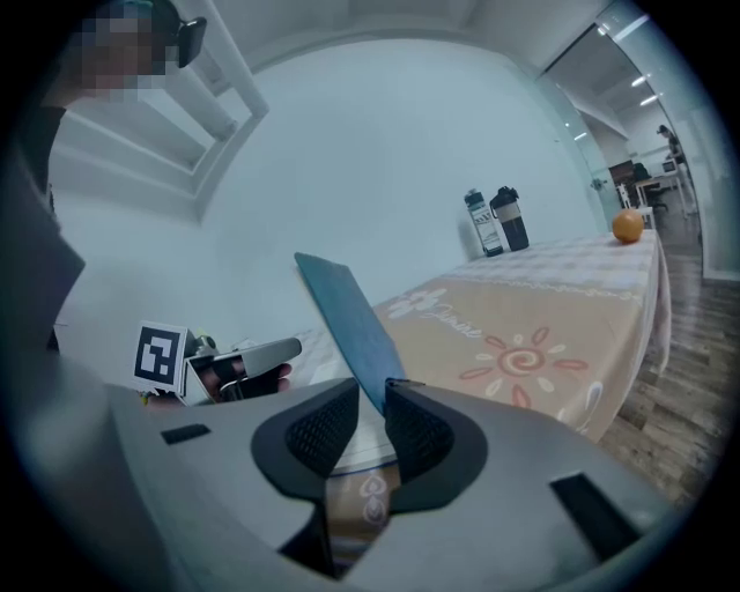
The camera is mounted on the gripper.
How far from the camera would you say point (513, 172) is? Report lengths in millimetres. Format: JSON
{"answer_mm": 656}
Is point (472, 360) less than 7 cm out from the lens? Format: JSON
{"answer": false}
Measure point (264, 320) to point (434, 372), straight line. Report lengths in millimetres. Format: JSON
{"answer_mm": 704}
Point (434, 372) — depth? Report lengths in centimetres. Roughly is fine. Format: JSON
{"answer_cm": 18}
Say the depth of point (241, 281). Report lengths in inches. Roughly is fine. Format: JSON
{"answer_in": 25}
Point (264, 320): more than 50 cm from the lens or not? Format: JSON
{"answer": true}
